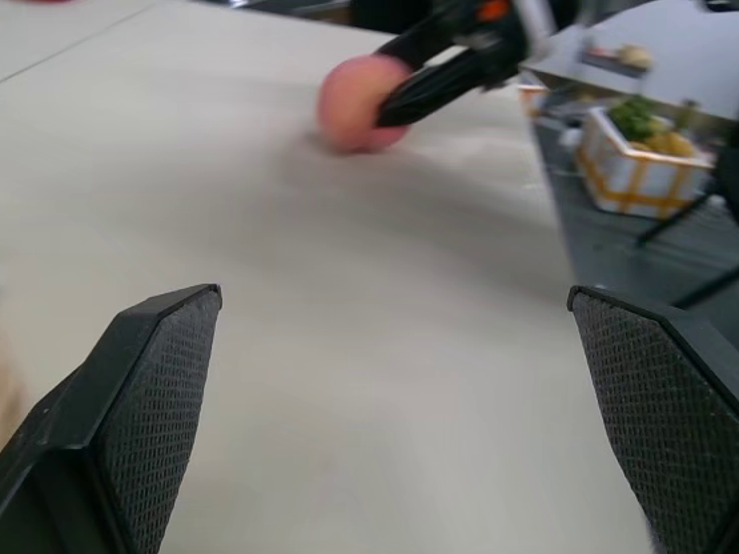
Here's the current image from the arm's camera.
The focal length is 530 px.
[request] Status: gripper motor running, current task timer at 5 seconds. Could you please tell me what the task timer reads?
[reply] The task timer reads 5 seconds.
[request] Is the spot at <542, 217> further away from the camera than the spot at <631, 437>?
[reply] Yep
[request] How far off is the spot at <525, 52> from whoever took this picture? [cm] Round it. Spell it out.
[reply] Twenty-nine centimetres
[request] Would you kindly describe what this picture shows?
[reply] A wrist-camera view between two black gripper fingers shows a pale tabletop where another dark gripper is at a round pinkish object, with a white box of green and yellow items in the blurry background.
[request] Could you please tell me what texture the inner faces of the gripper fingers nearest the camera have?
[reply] They have a fine, grid-like textured surface.
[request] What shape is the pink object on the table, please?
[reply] Round, like a ball
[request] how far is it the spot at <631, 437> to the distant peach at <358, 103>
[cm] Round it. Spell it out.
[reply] Twenty-seven centimetres
